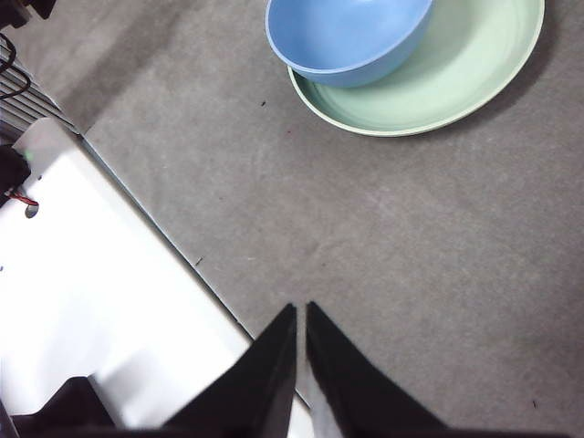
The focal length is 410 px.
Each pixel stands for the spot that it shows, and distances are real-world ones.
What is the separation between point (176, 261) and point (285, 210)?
0.110 metres

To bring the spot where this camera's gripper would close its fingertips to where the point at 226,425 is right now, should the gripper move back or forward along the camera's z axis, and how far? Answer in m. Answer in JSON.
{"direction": "back", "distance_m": 0.056}

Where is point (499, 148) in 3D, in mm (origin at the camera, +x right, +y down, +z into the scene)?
(145, -50, 299)

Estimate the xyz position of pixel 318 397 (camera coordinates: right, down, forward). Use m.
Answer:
(0.004, 0.043, 0.098)

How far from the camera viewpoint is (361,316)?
302mm

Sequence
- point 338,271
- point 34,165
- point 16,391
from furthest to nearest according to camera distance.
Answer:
point 34,165
point 16,391
point 338,271

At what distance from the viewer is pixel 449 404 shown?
0.876 feet

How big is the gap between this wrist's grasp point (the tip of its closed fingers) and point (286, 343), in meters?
0.028

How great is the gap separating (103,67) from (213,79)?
0.524 feet

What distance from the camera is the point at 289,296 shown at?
1.069 feet

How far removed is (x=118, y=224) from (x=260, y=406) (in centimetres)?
37.5

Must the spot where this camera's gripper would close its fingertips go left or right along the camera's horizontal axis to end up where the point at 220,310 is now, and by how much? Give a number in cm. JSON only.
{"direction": "left", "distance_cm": 6.6}

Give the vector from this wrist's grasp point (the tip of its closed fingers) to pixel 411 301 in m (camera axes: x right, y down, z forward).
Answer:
(0.079, 0.030, 0.169)

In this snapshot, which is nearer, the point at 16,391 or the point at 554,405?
the point at 554,405

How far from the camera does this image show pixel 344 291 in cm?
31.1

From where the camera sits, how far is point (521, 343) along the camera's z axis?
262mm

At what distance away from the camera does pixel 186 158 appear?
1.319 ft

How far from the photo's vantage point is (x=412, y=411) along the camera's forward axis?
0.231 ft

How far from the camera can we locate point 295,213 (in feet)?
1.131

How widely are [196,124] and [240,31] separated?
0.357 ft

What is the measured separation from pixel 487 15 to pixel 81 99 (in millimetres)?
432

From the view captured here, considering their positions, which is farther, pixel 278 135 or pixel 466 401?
pixel 278 135

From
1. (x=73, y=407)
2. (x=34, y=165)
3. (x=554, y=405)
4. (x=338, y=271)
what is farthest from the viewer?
(x=34, y=165)

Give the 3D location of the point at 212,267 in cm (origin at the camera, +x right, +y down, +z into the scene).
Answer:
(-7.6, 4.4, 35.7)

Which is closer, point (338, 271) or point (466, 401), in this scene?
point (466, 401)

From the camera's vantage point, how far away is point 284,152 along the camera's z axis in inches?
14.41
